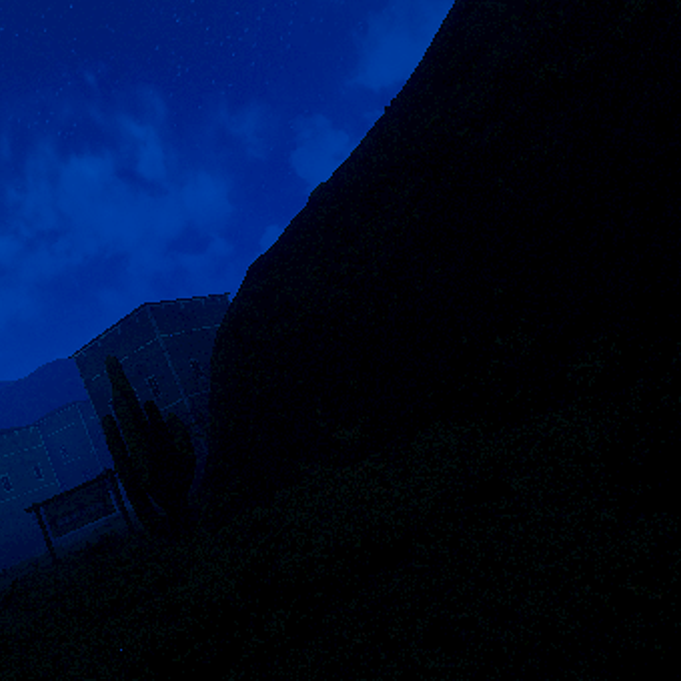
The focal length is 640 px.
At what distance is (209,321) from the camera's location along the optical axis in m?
41.8

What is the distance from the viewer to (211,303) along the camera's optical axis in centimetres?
4278

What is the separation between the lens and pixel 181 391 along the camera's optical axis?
37062 millimetres

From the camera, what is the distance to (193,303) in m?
41.2

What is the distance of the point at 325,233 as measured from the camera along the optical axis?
1536cm

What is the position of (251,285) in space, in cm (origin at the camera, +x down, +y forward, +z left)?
(-147, 1660, 238)

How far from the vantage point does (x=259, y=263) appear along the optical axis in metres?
17.2

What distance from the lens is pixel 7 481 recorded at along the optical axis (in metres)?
58.1

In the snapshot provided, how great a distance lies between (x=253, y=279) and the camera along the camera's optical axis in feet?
55.0

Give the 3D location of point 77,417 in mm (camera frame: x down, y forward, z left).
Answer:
(9335, 74091, 32084)

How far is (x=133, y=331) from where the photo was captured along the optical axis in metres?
38.3

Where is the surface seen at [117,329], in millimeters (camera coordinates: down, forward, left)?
(-746, 38919, 14199)
